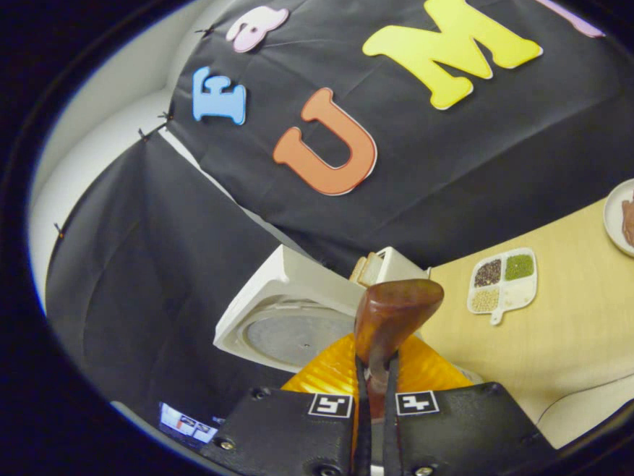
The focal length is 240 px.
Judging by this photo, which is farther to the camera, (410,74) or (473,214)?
(473,214)

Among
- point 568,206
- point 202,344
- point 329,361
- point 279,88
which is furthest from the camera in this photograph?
point 202,344

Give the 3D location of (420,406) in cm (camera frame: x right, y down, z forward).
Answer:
(3.0, 6.6, 5.3)

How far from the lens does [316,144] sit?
62.5 centimetres

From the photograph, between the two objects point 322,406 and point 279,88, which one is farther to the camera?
point 279,88

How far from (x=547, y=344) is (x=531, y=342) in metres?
0.03

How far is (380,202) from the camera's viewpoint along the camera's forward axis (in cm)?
63.7

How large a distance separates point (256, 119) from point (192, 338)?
1.10 m

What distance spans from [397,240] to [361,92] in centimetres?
49.9

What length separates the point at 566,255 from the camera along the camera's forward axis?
0.25 meters

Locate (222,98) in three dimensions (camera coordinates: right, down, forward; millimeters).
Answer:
(-389, -563, 658)

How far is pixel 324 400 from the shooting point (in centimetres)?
6.5

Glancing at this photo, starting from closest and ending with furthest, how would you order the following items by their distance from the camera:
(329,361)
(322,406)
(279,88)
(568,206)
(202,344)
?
1. (322,406)
2. (329,361)
3. (568,206)
4. (279,88)
5. (202,344)

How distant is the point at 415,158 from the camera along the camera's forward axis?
507 millimetres

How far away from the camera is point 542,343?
20.1 centimetres

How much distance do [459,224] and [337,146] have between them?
42.1cm

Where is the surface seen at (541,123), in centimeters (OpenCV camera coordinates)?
(45.9, -29.7, 26.0)

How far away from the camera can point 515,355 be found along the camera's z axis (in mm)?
234

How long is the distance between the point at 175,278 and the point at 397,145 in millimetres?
1033

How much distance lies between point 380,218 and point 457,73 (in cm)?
50.7

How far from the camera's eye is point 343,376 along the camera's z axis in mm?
88

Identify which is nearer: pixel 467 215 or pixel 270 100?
pixel 467 215

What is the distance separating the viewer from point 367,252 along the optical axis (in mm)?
771
